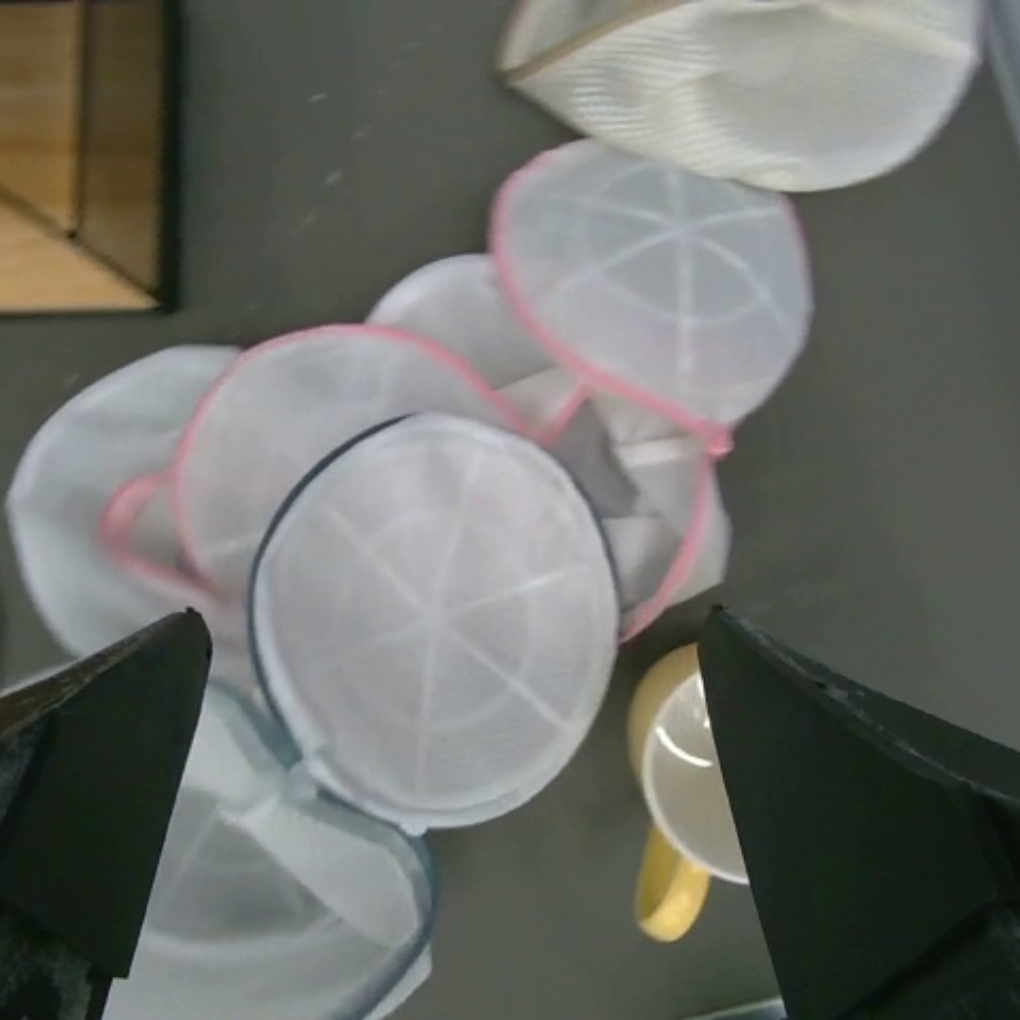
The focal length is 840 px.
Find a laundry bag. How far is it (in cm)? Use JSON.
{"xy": [768, 94], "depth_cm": 35.8}
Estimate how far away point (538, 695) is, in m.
0.311
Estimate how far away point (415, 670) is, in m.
0.311
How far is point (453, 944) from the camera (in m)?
0.394
